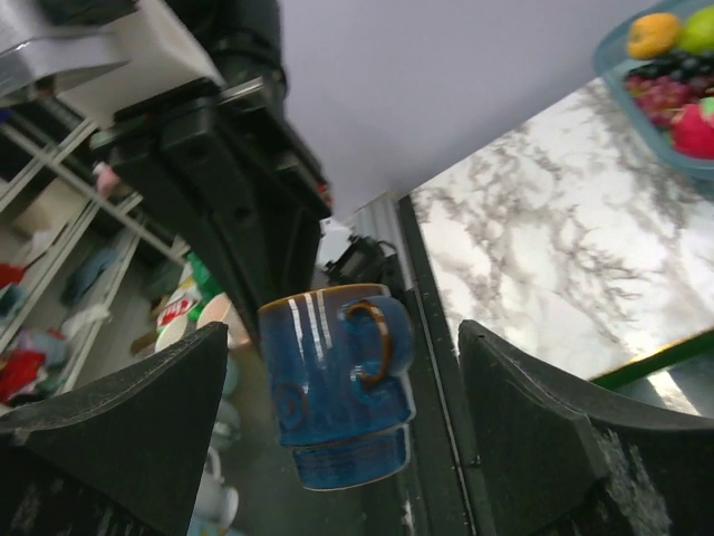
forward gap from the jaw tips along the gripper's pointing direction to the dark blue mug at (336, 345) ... 1.1 centimetres
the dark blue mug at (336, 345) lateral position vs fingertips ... 0.3 centimetres to the left
